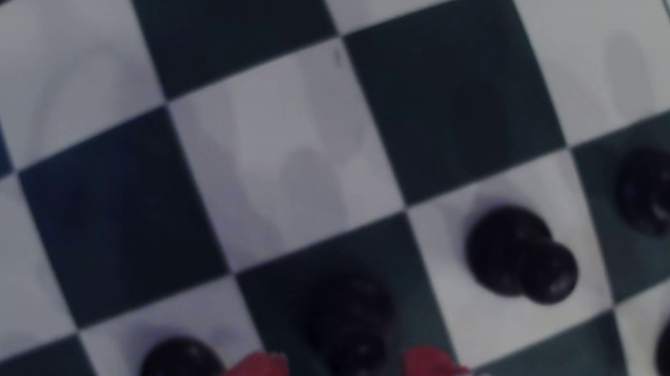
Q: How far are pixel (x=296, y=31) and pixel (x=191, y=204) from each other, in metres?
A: 0.041
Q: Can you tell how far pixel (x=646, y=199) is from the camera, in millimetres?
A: 134
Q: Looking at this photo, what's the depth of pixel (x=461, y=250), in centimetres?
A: 14.2
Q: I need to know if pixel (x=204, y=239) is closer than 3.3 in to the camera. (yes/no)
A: No.
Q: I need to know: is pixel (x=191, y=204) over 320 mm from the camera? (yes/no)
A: No.
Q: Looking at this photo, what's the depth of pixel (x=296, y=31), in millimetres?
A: 138
